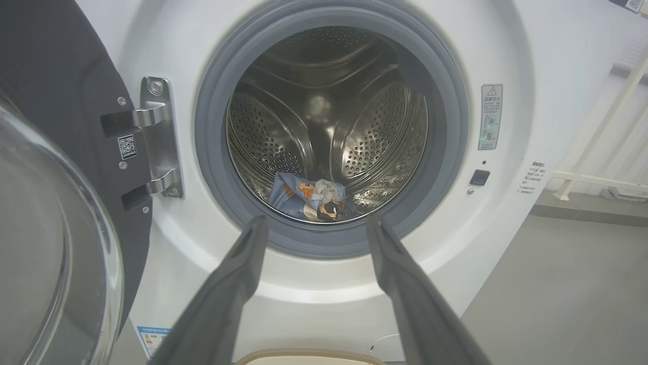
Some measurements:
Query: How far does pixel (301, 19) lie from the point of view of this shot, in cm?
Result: 23.1 centimetres
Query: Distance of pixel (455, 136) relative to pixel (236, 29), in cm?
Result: 27.5 centimetres
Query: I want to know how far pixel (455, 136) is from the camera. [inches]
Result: 12.0 inches
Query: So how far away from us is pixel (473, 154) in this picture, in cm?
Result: 32.1 centimetres
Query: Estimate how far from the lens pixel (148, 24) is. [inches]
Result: 8.7 inches
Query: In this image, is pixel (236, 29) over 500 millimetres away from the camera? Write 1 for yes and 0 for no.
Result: 0
